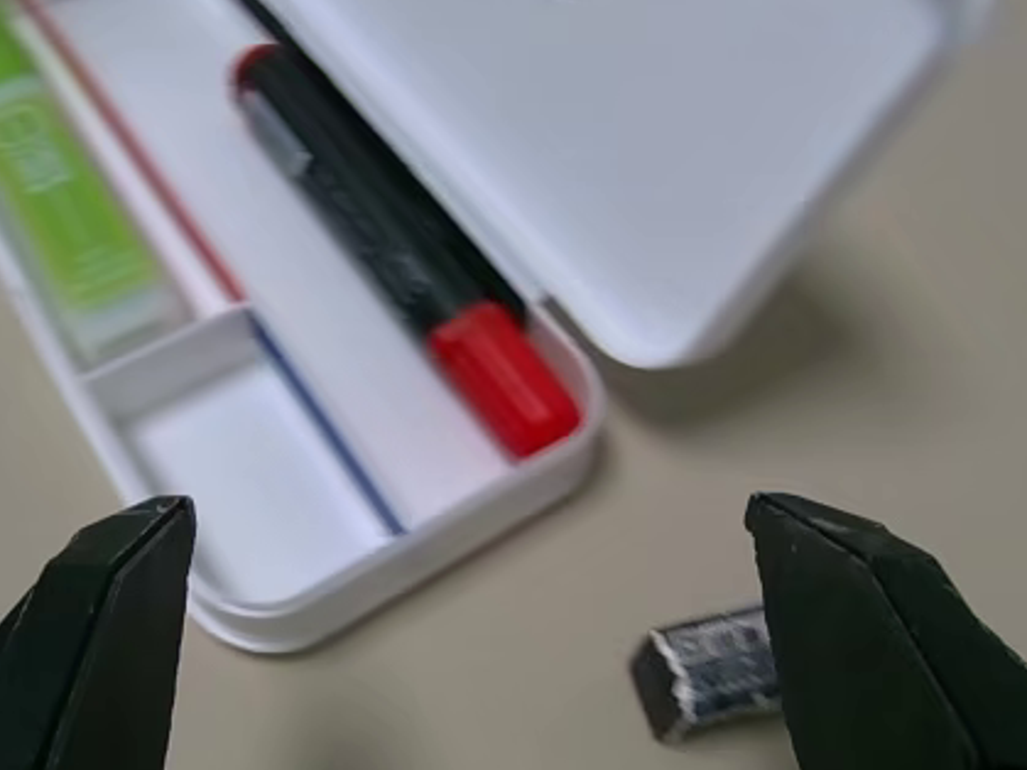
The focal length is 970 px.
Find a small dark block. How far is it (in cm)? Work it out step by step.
Position in the image: (726, 668)
Edge pixels: (691, 618), (719, 725)
Span in pixels = sqrt((719 - 691)**2 + (725 - 618)**2) = 111 px
Real span ~ 1.8 cm
Distance = focal length * real span / span in pixels = 970 * 1.8 / 111 = 15.7 cm
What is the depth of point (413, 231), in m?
0.19
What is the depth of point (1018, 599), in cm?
17.9
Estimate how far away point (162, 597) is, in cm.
10.8
